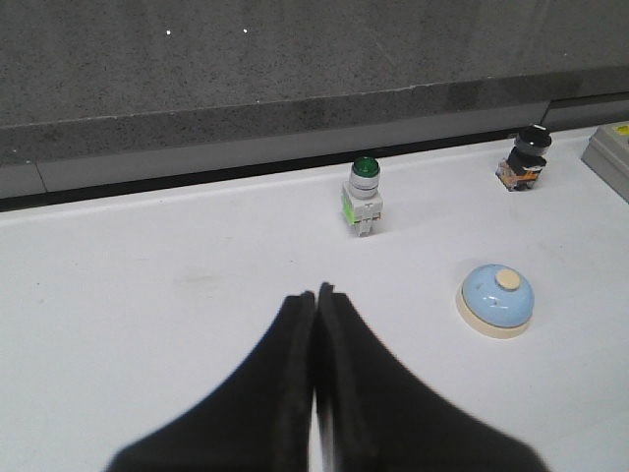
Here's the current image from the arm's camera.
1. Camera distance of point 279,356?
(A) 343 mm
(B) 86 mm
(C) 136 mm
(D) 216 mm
(B) 86 mm
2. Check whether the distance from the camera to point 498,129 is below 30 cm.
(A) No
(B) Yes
(A) No
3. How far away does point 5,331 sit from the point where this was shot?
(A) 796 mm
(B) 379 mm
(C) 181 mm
(B) 379 mm
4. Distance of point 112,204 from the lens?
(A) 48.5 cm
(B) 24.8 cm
(A) 48.5 cm
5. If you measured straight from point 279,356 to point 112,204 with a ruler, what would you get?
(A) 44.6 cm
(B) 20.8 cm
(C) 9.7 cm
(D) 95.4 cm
(A) 44.6 cm
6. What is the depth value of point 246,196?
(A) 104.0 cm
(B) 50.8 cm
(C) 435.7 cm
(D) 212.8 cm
(B) 50.8 cm
